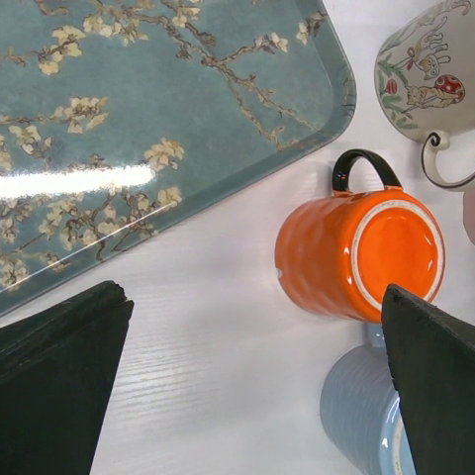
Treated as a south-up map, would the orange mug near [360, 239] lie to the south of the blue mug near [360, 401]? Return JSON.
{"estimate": "yes"}

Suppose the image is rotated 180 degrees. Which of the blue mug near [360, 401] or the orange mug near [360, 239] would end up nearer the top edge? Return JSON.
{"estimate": "the blue mug"}

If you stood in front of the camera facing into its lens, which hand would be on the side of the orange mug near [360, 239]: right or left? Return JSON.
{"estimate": "left"}

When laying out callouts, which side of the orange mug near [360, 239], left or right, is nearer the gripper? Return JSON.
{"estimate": "left"}

